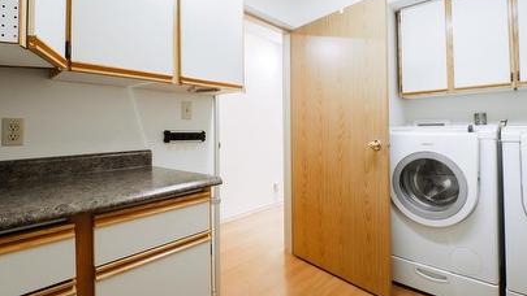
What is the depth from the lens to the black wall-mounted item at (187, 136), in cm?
163.9
